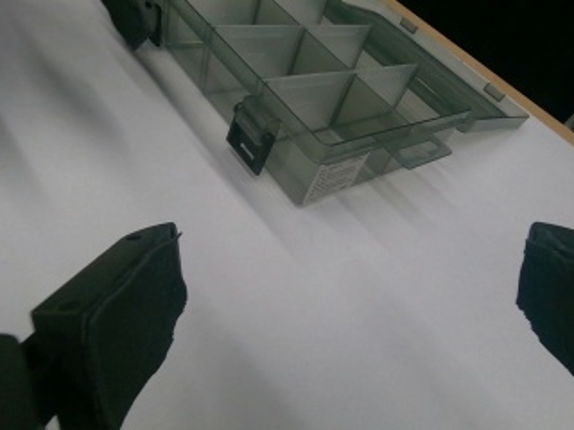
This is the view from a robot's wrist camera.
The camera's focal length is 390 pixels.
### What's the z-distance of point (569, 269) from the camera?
~6.9 centimeters

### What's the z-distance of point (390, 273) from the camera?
~18.5 centimeters

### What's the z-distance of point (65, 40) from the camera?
~23.1 centimeters

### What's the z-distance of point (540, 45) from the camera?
~161.0 centimeters

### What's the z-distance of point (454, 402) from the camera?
~15.0 centimeters

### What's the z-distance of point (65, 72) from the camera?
~21.3 centimeters

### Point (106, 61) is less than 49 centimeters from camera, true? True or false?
true

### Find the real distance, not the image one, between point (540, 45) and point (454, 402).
~196.8 centimeters

